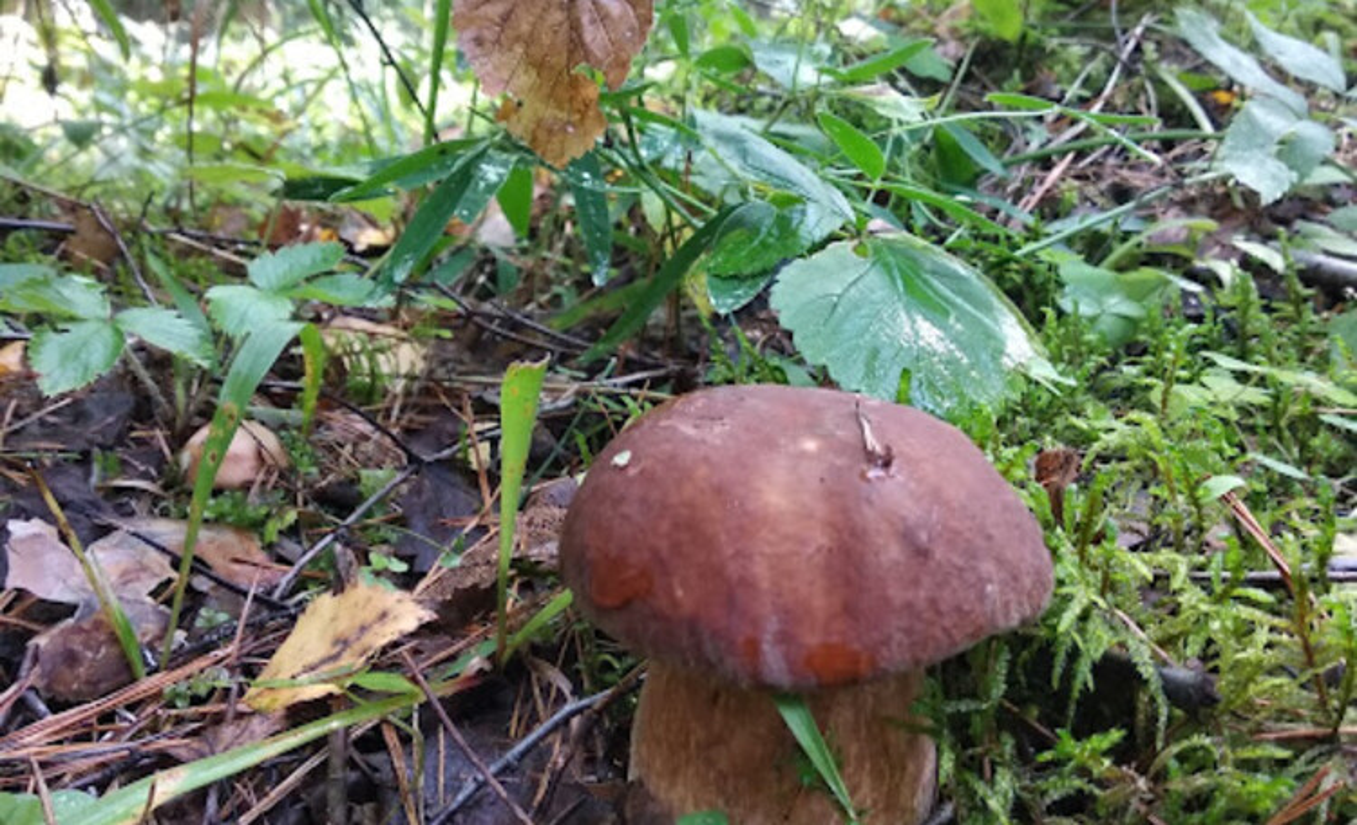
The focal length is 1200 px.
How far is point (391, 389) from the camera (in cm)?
39.0
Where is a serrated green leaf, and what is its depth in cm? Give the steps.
Location: (903, 321)
Opposite edges: (777, 284), (1048, 368)
Size in pixels = sqrt((1048 - 777)**2 + (368 - 284)**2) = 284 px
True size ~ 6.9 cm
Distance from the camera = focal length * true size / size in pixels = 1200 * 6.9 / 284 = 29.2 cm
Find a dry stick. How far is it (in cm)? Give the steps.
Location: (1287, 583)
Opposite edges: (1233, 491), (1339, 720)
Size in pixels = sqrt((1339 - 1233)**2 + (720 - 491)**2) = 252 px
True size ~ 5.8 cm
Distance from the camera = focal length * true size / size in pixels = 1200 * 5.8 / 252 = 27.6 cm
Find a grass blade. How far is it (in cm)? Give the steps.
Location: (512, 471)
Opposite edges: (498, 659), (520, 362)
Size in pixels = sqrt((520 - 498)**2 + (659 - 362)**2) = 298 px
True size ~ 6.3 cm
Distance from the camera = focal length * true size / size in pixels = 1200 * 6.3 / 298 = 25.4 cm
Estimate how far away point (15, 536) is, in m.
0.299
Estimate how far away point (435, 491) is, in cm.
34.5
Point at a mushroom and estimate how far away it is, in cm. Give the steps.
Location: (237, 458)
Opposite edges: (180, 462), (286, 451)
Size in pixels = sqrt((286 - 180)**2 + (462 - 451)**2) = 107 px
True size ~ 3.1 cm
Distance from the camera = focal length * true size / size in pixels = 1200 * 3.1 / 107 = 34.8 cm
